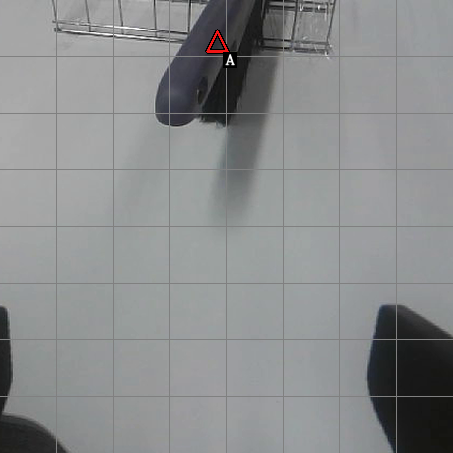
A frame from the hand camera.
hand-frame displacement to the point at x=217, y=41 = 24 mm right; 46 mm up; 280 mm forward.
